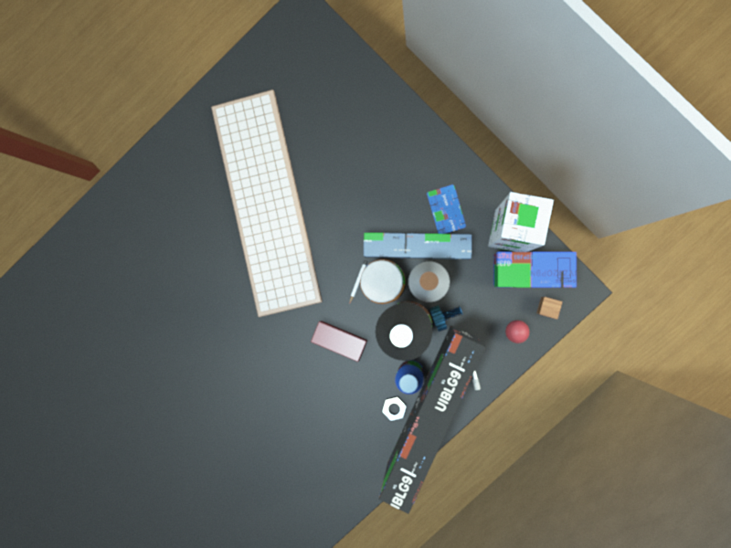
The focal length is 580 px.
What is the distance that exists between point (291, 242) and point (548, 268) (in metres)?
0.484

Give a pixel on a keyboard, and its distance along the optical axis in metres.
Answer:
[266,204], 1.137 metres

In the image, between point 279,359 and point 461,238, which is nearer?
point 461,238

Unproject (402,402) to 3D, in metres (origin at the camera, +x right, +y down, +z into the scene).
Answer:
(0.071, 0.245, 1.100)

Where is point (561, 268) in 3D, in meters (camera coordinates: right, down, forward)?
(0.348, -0.011, 1.022)

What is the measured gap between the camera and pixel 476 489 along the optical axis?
184.9 cm

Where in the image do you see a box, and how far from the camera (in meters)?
[430,418], 0.908 meters

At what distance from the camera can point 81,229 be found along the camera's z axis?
1196mm

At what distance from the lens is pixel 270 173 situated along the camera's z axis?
44.79 inches

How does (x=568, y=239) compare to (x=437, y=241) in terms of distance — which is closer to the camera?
(x=437, y=241)

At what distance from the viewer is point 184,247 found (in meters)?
1.171

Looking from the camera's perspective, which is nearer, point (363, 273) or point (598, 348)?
point (363, 273)

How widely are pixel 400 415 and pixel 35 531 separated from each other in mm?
799

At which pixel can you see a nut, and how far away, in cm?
(394,415), 109.8 cm

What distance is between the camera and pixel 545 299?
105.8cm

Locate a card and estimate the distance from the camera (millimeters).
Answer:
(446, 209), 1114 millimeters

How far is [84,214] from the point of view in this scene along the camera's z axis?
119.6 cm

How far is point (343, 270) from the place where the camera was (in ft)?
3.719

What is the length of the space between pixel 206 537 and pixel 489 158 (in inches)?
53.64

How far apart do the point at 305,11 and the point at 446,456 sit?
4.512 ft

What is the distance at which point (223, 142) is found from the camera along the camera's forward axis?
115.0 centimetres
